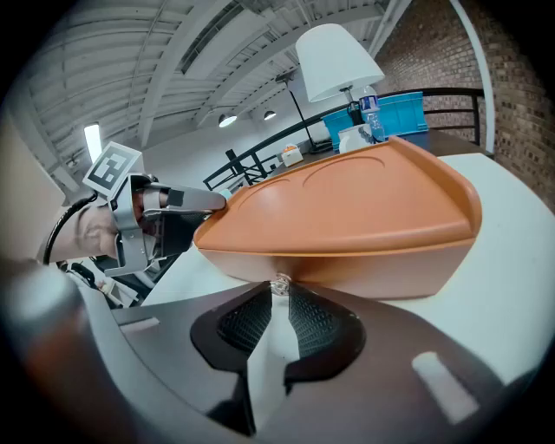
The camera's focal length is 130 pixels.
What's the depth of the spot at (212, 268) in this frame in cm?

21.4 cm

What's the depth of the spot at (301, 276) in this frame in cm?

11.0 cm

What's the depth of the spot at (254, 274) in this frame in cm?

13.6 cm

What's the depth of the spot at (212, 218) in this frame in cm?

17.4 cm

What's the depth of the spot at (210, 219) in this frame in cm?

17.1 cm

